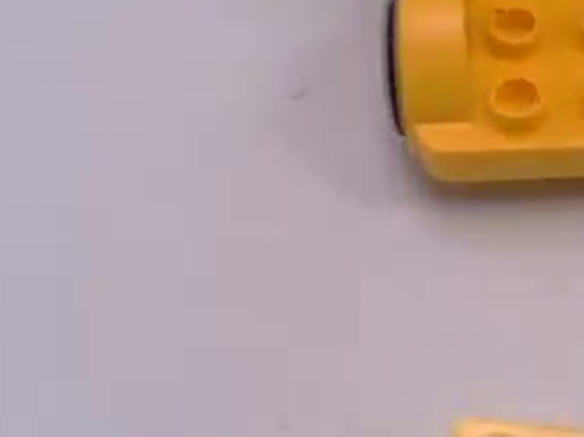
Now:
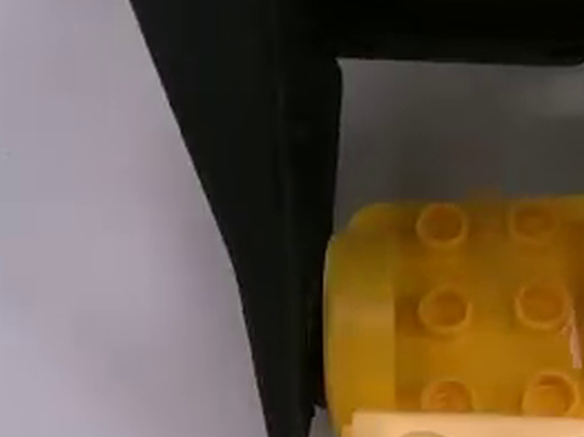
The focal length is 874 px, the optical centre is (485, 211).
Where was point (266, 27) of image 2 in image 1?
out of view
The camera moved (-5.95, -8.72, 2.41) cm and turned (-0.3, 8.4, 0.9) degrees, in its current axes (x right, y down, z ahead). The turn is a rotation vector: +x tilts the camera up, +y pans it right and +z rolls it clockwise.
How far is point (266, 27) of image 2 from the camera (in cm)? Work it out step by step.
Match in image 1: out of view, so can't triangulate
Depth ≈ 11.7 cm
